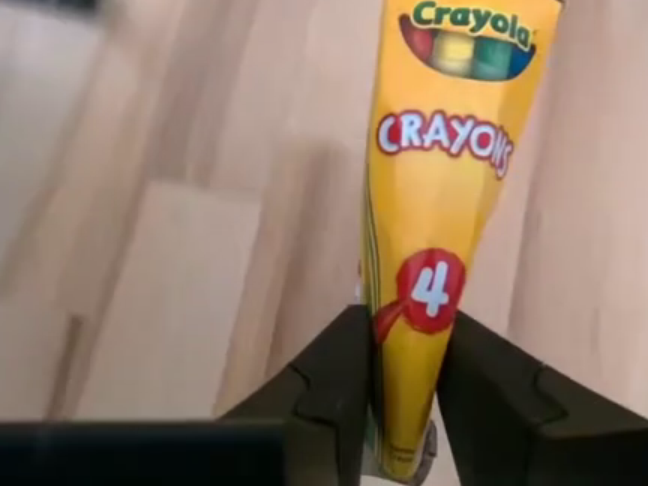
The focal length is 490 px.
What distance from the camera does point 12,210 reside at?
174mm

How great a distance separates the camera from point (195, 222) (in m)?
0.173

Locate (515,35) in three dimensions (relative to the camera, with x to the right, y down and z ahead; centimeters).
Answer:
(3.5, -3.8, 8.7)

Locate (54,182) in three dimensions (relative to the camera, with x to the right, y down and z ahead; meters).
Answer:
(-0.094, -0.021, 0.176)

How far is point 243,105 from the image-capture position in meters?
0.180

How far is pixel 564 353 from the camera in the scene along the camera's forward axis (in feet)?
0.537

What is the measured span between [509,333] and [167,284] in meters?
0.119

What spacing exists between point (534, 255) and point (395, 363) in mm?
103

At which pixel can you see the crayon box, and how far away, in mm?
(452, 182), 87 mm

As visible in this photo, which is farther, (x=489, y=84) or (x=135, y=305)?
(x=135, y=305)

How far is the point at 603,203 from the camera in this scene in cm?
17.2

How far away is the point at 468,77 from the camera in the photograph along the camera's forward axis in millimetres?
87

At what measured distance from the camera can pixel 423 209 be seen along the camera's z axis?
0.287ft

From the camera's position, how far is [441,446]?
0.521ft

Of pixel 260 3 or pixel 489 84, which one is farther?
pixel 260 3

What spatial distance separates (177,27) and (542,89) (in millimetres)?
139

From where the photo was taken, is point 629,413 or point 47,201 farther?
point 47,201
